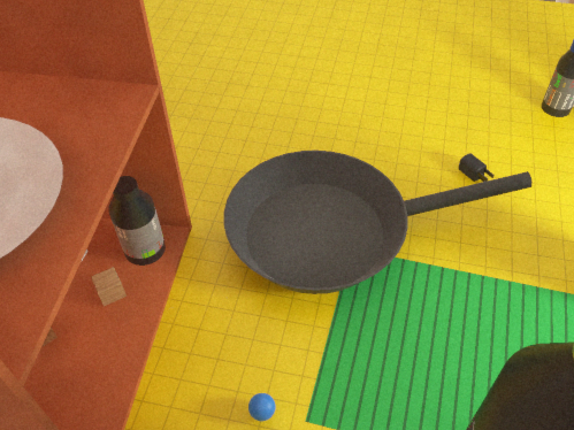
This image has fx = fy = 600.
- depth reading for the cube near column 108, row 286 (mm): 717
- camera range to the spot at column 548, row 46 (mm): 1096
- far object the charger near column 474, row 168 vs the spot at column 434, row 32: spot at column 434, row 32
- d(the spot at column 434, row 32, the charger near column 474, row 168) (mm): 385
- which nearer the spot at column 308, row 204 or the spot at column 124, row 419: spot at column 124, row 419
